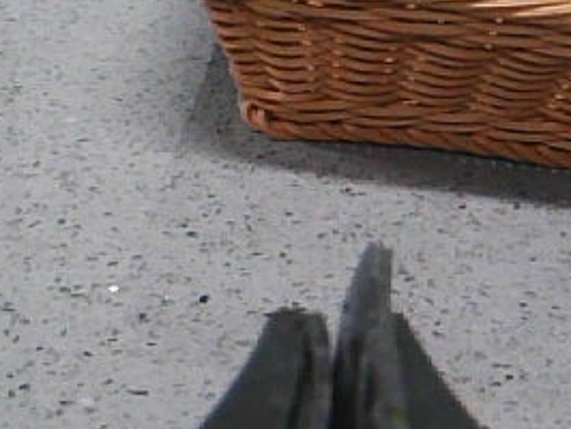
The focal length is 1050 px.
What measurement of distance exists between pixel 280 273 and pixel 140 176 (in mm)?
56

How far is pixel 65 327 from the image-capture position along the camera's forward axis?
237 millimetres

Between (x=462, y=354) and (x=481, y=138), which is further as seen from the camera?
(x=481, y=138)

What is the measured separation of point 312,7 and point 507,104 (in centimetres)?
6.6

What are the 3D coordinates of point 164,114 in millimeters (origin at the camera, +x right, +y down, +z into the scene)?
(-38, -31, 328)

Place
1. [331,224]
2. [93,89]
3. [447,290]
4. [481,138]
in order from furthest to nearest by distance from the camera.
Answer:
1. [93,89]
2. [481,138]
3. [331,224]
4. [447,290]

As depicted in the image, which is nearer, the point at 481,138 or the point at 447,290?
the point at 447,290

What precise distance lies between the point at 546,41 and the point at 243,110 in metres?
0.098

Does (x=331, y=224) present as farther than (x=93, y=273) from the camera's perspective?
Yes

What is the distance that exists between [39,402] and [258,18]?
0.118 m

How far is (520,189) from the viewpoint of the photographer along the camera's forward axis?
12.18 inches

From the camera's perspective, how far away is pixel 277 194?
0.961ft

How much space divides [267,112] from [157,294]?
8.6 centimetres

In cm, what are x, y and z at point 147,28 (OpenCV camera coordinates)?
(-5.0, -6.8, 38.4)

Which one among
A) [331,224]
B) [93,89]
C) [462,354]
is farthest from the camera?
[93,89]

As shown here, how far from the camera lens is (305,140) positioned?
32.1cm

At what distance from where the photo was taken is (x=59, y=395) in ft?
0.716

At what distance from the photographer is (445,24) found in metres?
0.269

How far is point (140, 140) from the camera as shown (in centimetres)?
31.1

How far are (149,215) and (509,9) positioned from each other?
10.7 cm

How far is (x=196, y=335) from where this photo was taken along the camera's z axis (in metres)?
0.238

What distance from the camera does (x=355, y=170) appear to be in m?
0.309

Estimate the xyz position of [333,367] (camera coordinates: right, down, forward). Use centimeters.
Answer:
(0.5, 1.7, 11.8)
